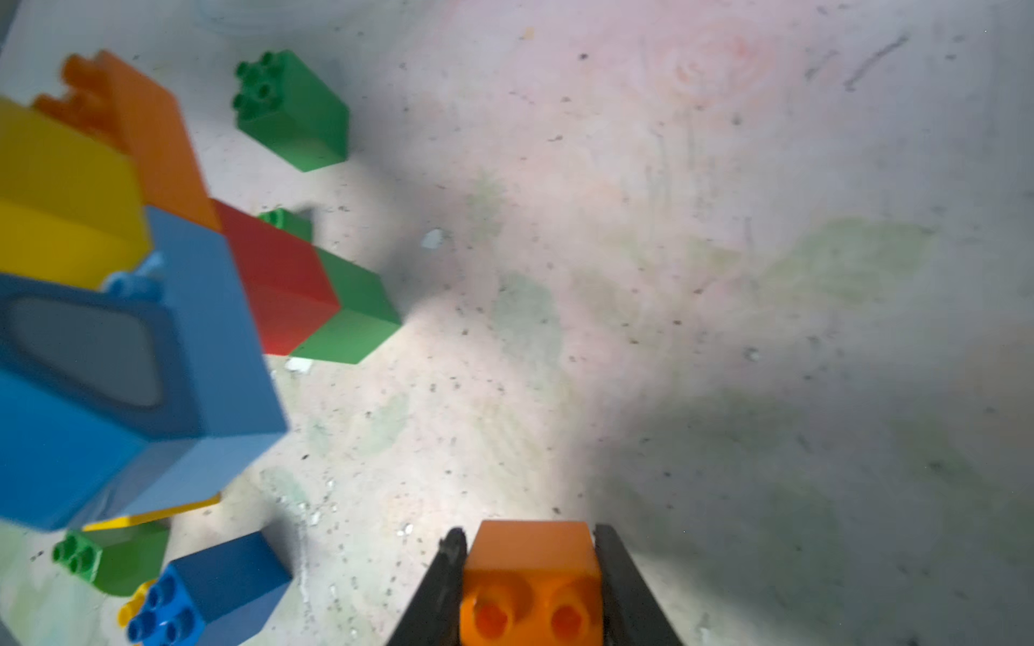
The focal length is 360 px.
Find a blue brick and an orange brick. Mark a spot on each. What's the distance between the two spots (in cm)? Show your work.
Blue brick: at (213, 597), depth ≈ 15.0 cm
Orange brick: at (533, 597), depth ≈ 7.2 cm
Gap across the image ≈ 14.1 cm
Depth gap = 15.0 − 7.2 = 7.8 cm
Total distance = √(gap across the image² + depth gap²) = √(14.1² + 7.8²) = 16.1 cm
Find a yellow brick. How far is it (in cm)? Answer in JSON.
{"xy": [95, 223], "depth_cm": 7.9}
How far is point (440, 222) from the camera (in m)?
0.183
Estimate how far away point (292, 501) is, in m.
0.184
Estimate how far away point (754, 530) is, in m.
0.125
